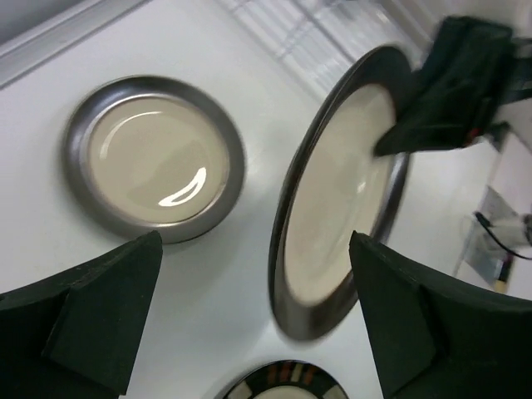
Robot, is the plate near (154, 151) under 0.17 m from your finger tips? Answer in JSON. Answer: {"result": false}
